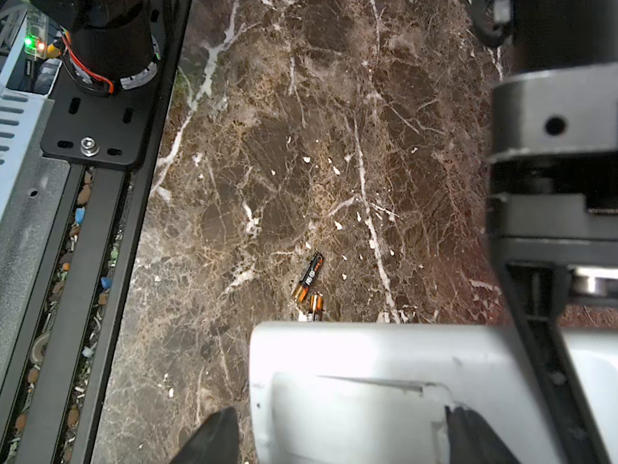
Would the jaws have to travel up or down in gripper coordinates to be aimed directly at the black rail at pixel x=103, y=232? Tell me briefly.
Move down.
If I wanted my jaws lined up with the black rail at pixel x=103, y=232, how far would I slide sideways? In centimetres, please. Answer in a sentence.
The left/right gap between the gripper fingers and the black rail at pixel x=103, y=232 measures 18.1 centimetres left.
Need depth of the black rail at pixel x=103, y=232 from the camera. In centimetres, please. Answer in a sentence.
In camera coordinates, the black rail at pixel x=103, y=232 has a depth of 28.8 centimetres.
